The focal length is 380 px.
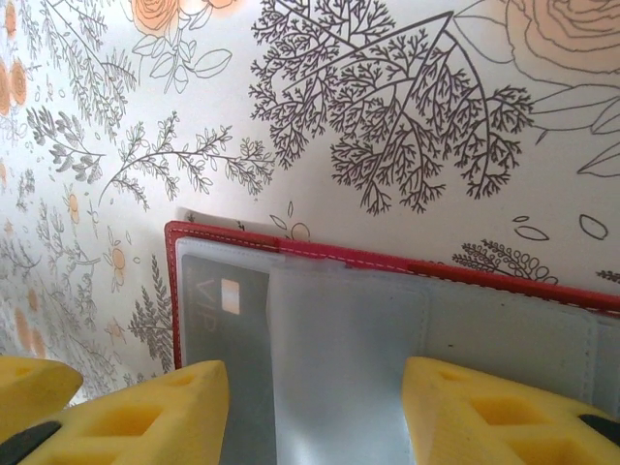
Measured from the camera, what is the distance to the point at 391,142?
9.3cm

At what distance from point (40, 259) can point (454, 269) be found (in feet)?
0.988

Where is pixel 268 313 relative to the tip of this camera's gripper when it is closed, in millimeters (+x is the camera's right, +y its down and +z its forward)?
(-14, -12, 19)

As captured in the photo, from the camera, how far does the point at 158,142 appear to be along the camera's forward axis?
0.514ft

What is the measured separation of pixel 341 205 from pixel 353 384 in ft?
0.157

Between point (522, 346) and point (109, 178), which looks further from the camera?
point (109, 178)

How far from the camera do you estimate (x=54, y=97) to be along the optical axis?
0.715ft

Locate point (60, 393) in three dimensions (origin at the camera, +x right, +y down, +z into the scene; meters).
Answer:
(-0.098, 0.063, 0.145)

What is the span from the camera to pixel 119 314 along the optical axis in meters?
0.204

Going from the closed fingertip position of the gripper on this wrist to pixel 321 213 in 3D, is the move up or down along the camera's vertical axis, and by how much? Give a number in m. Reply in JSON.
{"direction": "up", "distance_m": 0.041}

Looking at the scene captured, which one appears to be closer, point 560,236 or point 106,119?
point 560,236

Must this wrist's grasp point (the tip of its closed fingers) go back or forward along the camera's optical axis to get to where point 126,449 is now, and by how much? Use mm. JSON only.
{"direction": "back", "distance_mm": 37}

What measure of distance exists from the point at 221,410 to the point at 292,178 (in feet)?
0.214

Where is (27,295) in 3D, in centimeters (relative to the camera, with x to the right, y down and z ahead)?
(-23.6, 5.3, 31.0)

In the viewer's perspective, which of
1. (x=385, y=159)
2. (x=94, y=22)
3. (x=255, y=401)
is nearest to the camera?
(x=385, y=159)

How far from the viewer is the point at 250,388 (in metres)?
0.126

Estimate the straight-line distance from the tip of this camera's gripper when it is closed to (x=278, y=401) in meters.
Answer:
0.028

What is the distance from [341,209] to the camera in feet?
0.344

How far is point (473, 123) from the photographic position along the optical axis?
3.18 inches

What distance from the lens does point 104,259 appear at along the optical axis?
0.677 ft

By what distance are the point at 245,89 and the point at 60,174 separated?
0.558 ft

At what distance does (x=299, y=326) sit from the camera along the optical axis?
10.3cm

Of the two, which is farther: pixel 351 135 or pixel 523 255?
pixel 351 135

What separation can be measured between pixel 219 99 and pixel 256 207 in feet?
0.131

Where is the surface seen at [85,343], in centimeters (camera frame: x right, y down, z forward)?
(-14.7, 7.2, 24.2)

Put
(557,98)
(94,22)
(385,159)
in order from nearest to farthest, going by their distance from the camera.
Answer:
1. (557,98)
2. (385,159)
3. (94,22)

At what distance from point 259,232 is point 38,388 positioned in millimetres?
103
